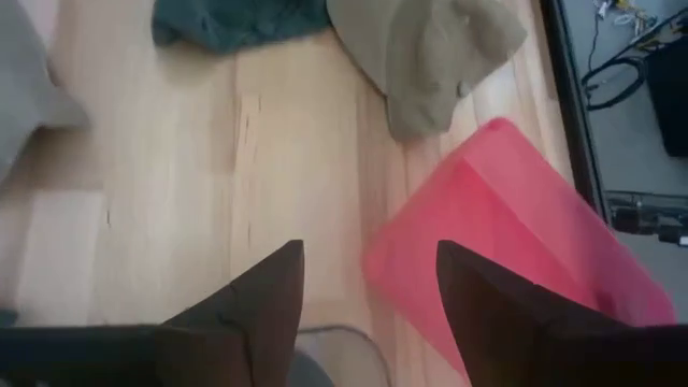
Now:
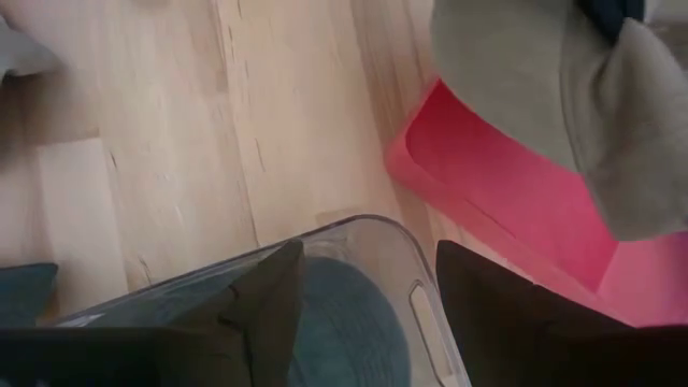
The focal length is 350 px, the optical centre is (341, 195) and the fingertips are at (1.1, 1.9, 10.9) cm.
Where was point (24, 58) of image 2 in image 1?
[56, 113]
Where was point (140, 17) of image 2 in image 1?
[171, 94]
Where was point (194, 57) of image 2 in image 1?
[210, 136]
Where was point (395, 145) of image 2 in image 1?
[373, 244]
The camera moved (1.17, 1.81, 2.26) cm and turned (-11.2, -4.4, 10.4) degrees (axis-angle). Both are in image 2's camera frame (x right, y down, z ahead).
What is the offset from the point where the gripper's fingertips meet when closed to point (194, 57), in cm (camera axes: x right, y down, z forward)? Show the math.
Same point in image 1: (210, 136)
Lens distortion: small
Without the rotation = (210, 136) rotated by (11.2, 4.4, -10.4) degrees = (220, 89)
Parallax in y = 89 - 57 = 32 px
Pixels from centre = 89 - 195 = -106 px
Depth = (focal length * move down - pixels from centre * move ahead) / parallax = (350 * 1.81 - (-106) * 2.26) / 32 = (633.5 - (-239.56)) / 32 = 873.06 / 32 = 27.3 cm
Right of the camera ≈ -11.6 cm
Down from the camera ≈ -10.9 cm
From the fingertips = (right, down, depth) - fingertips = (-11.6, -10.9, 27.3) - (1.1, 1.9, 10.9) = (-12.7, -12.8, 16.4) cm
Between the fingers? no
